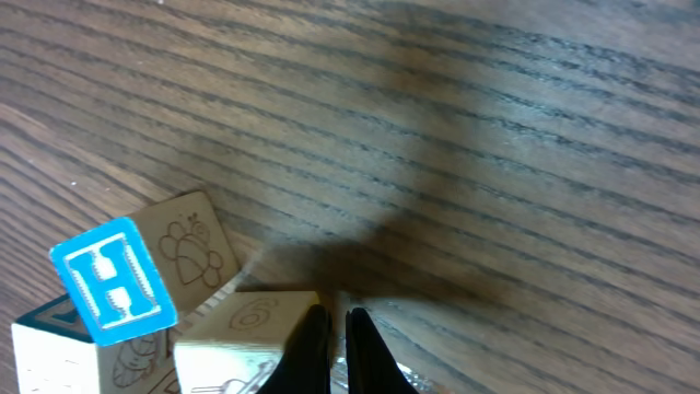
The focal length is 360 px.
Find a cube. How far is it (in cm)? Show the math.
Location: (142, 267)
Edge pixels: (125, 217), (172, 325)
Apparent size = √((172 − 125)² + (325 − 217)²) = 118 px
Actual size ≈ 2.9 cm
Distance = focal length × actual size ÷ apparent size = 360 × 2.9 ÷ 118 = 8.8 cm
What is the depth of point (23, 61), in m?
0.119
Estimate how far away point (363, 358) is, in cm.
6.8
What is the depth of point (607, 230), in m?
0.089
